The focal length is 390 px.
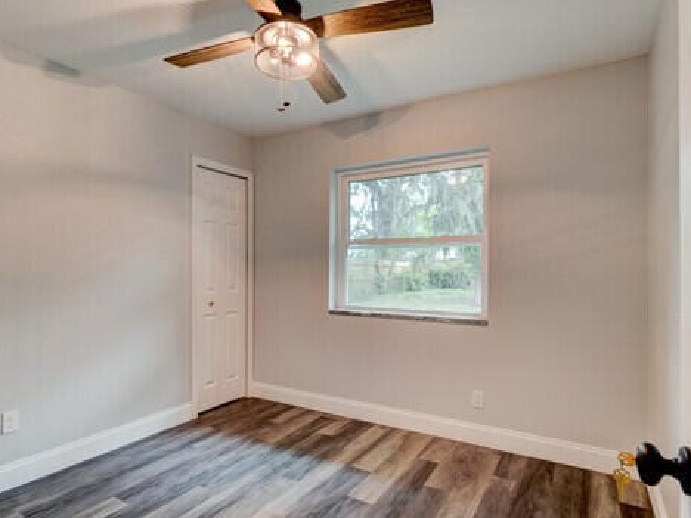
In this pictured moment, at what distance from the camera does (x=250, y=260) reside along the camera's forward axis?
12.5ft

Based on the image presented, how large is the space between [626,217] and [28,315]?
3613 mm

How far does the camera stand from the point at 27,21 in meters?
2.09

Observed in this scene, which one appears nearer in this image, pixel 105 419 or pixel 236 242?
pixel 105 419

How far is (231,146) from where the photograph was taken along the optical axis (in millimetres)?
3636

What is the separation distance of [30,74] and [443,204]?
2.80 meters

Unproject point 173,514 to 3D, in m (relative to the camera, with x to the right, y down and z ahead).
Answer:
(-0.88, 1.31, 1.95)

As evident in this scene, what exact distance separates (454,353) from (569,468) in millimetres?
969

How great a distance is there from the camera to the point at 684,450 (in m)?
0.66

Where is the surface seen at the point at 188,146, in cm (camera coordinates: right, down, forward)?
(-131, -93, 327)

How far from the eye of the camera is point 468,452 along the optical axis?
8.45ft

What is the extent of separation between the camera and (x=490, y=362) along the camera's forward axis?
2.67 meters

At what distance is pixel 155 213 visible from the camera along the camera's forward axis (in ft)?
9.88

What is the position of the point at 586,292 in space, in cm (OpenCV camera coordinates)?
(150, 21, 238)

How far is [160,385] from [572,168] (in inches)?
131

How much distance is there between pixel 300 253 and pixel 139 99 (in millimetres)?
1708

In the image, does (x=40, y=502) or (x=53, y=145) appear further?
(x=53, y=145)

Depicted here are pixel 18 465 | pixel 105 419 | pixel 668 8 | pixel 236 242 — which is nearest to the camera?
pixel 668 8

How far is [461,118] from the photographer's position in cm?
284

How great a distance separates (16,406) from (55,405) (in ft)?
0.65

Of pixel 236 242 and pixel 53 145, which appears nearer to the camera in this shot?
pixel 53 145

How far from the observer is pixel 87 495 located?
212 centimetres

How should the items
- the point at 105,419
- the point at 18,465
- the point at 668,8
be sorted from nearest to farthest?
the point at 668,8 < the point at 18,465 < the point at 105,419
